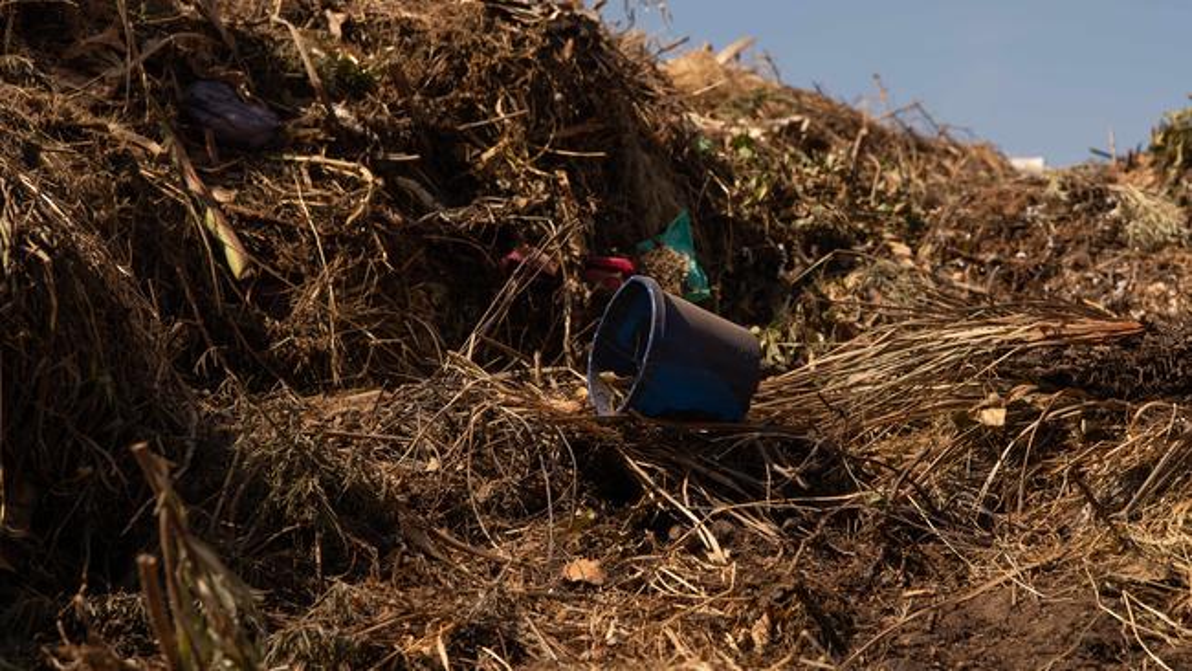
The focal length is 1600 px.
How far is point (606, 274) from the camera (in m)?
6.289
